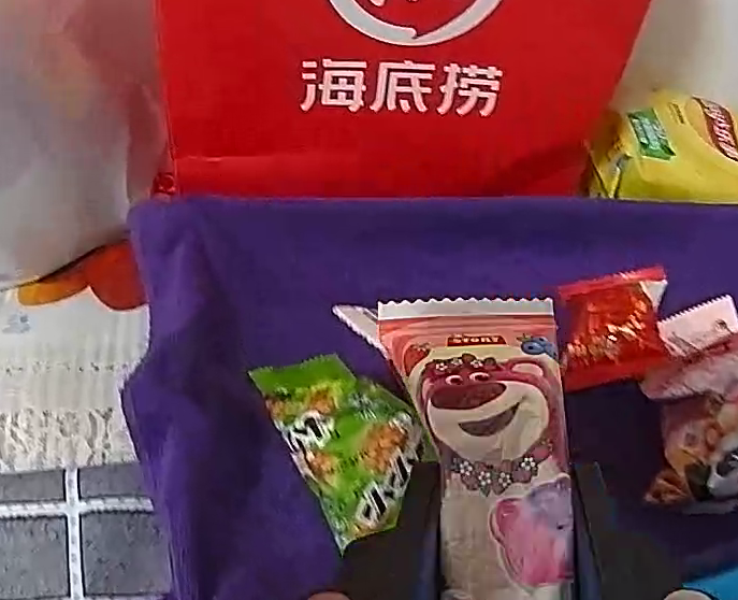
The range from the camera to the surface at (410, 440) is 9.2 inches.
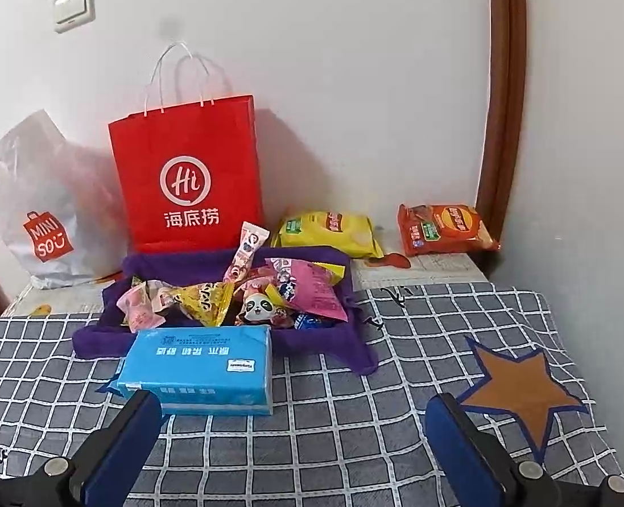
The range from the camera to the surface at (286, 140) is 24.4 inches.
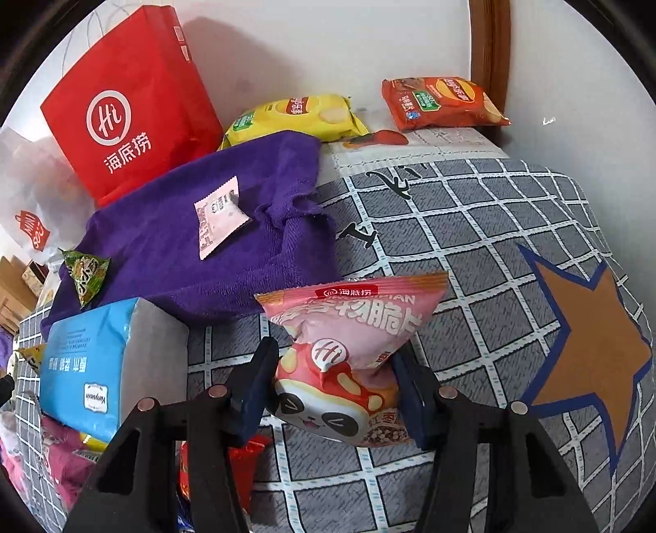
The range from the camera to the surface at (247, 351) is 5.7 inches.
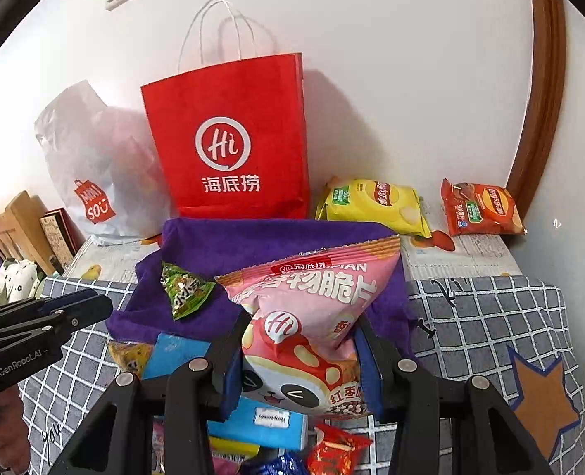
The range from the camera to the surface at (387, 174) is 17.9 inches.
